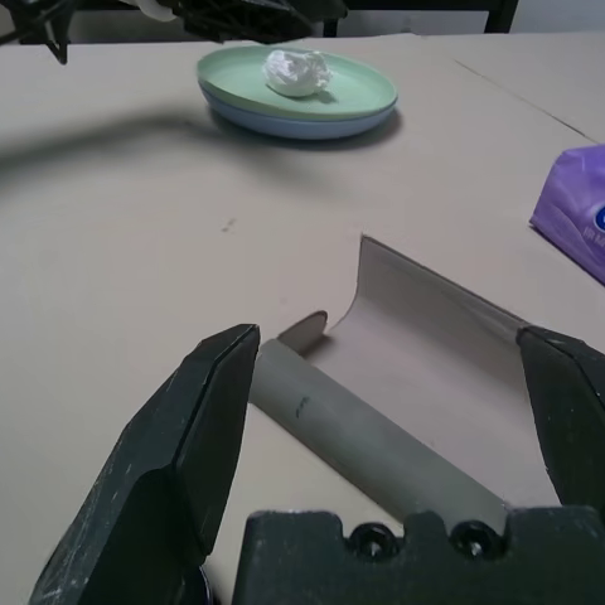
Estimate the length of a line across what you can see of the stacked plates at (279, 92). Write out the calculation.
True size ≈ 16.9 cm
Edges: (199, 83), (394, 105)
Apparent size = √((394 − 199)² + (105 − 83)²) = 196 px
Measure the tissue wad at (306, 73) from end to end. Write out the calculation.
True size ≈ 6.0 cm
Edges: (265, 73), (329, 73)
Apparent size = 329 − 265 = 64 px
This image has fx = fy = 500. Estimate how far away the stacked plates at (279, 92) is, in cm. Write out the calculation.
Distance = focal length × true size ÷ apparent size = 500 × 16.9 ÷ 196 = 43.1 cm
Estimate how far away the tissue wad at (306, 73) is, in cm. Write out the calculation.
Distance = focal length × true size ÷ apparent size = 500 × 6.0 ÷ 64 = 46.9 cm
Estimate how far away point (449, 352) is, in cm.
25.5
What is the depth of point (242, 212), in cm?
34.2
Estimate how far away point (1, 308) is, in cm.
25.3
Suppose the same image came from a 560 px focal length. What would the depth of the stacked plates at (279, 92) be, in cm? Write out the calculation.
Distance = focal length × true size ÷ apparent size = 560 × 16.9 ÷ 196 = 48.3 cm
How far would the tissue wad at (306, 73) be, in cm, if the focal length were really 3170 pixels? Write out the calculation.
Distance = focal length × true size ÷ apparent size = 3170 × 6.0 ÷ 64 = 297.2 cm
